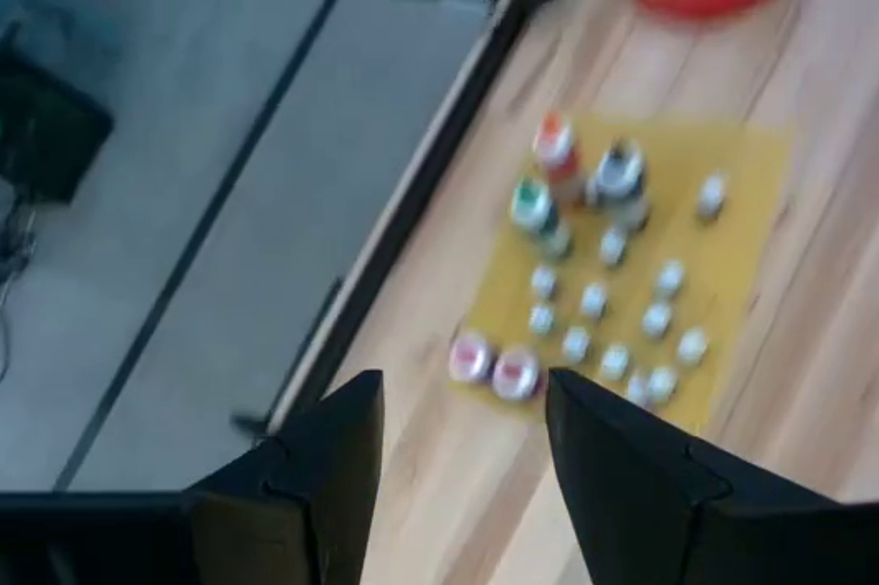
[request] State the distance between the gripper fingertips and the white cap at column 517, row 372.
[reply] 26.8 centimetres.
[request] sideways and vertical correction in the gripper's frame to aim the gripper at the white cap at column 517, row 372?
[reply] Right 5.6 centimetres, down 11.6 centimetres.
